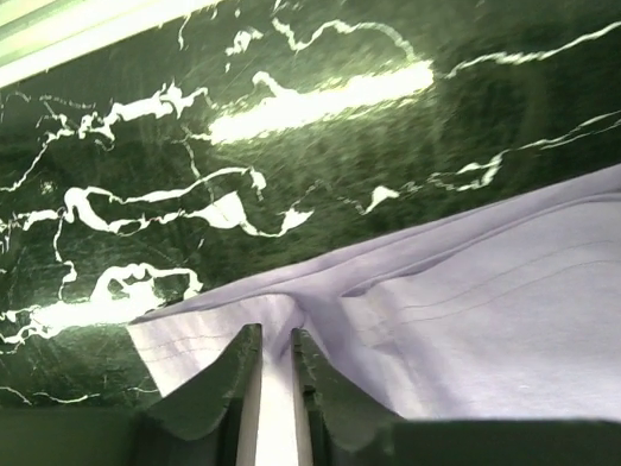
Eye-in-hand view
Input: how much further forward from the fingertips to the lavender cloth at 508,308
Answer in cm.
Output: 1.0 centimetres
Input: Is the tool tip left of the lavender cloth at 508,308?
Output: yes
